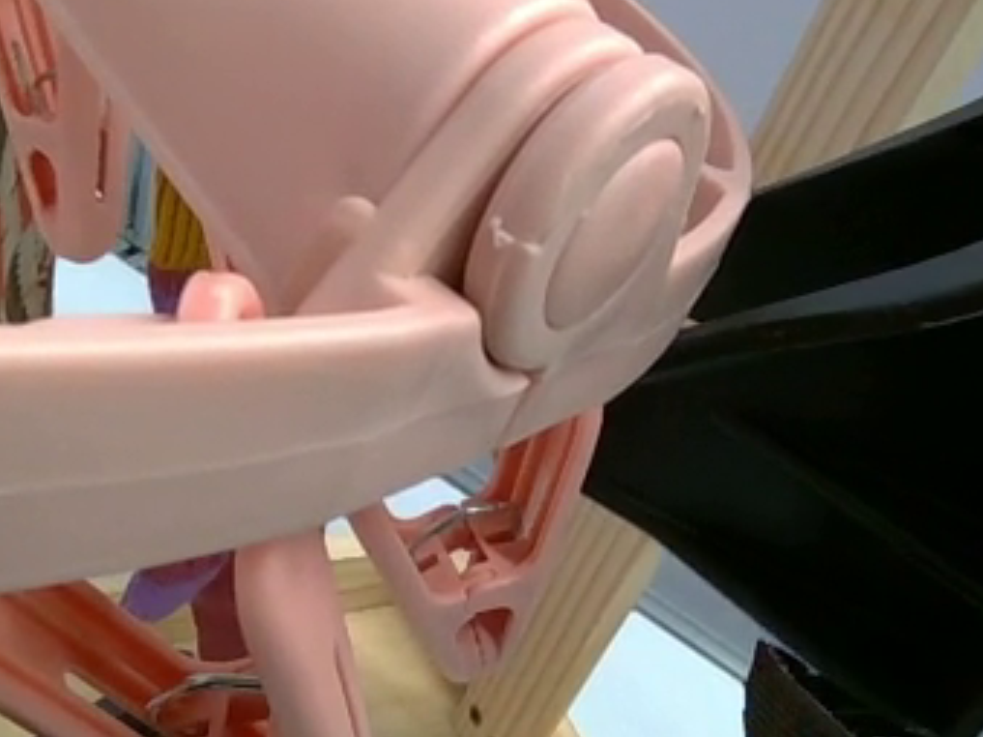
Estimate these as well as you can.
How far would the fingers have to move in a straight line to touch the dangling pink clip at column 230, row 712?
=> 2 inches.
